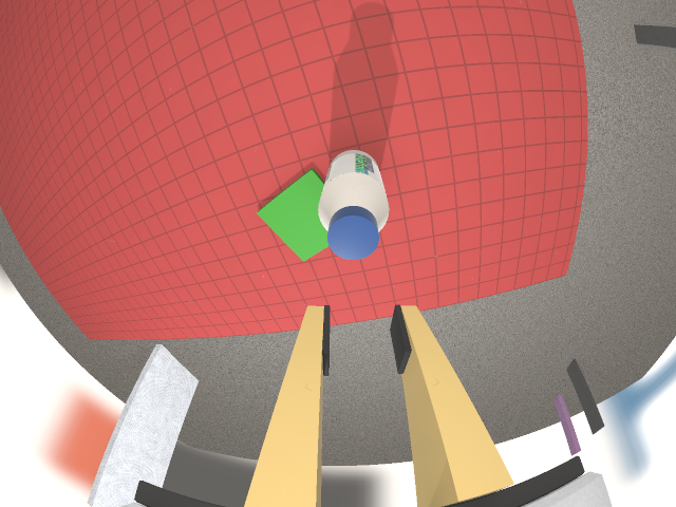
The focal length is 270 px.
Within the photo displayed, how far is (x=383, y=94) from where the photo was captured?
0.209 metres

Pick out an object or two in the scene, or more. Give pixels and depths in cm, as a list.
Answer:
- tile [298, 216]: 27.6 cm
- bottle [353, 205]: 16.1 cm

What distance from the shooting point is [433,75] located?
0.638 feet

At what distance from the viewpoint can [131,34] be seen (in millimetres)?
162

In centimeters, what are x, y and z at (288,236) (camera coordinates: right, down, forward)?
(-5.3, -1.9, 29.1)

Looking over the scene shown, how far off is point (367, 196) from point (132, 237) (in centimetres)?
34.3

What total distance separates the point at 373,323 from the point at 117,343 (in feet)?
7.473

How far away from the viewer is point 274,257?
12.43 inches

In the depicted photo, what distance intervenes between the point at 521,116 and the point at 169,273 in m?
0.477

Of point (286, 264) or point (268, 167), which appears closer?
point (268, 167)

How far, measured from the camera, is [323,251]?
30.8 centimetres

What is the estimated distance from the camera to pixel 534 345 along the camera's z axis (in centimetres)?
146.1

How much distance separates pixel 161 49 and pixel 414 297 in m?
0.415

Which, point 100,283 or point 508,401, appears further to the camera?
point 508,401

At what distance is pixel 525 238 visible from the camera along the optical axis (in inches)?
11.00

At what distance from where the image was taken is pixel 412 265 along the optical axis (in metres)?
0.312

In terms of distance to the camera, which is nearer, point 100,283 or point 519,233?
point 519,233

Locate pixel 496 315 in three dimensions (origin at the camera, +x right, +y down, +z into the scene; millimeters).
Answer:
(867, 337, 1288)
